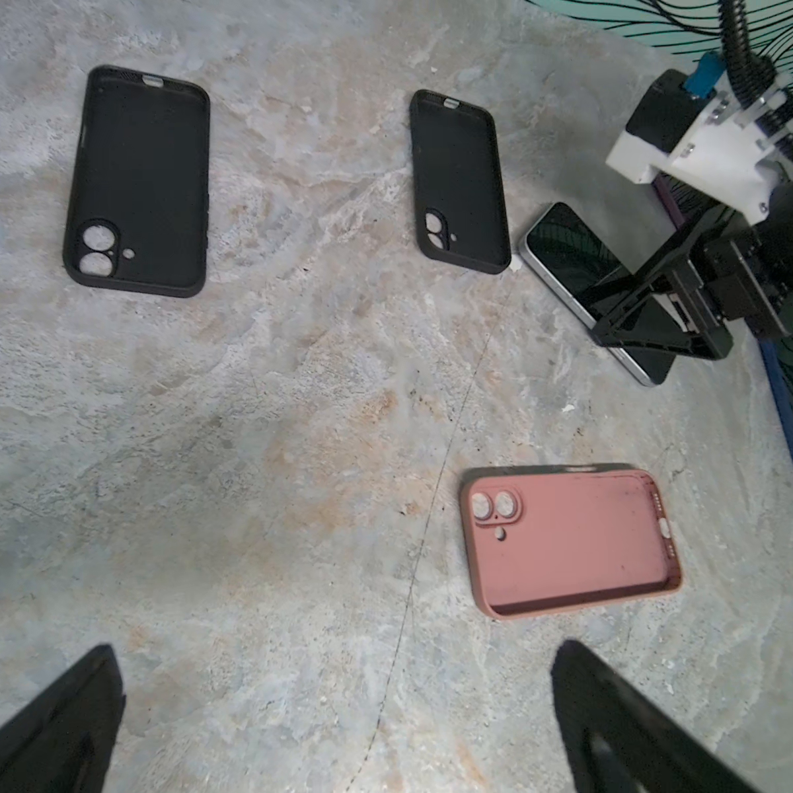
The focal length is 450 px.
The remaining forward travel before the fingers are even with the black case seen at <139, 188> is 9.4 inches.
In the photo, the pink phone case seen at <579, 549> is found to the right of the gripper.
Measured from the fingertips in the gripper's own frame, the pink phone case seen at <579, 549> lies 6.2 inches right, 4.4 inches down and 5.9 inches forward.
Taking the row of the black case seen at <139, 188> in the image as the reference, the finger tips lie below it.
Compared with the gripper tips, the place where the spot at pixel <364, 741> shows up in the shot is lower.
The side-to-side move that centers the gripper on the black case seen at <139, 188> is 4.5 inches left.
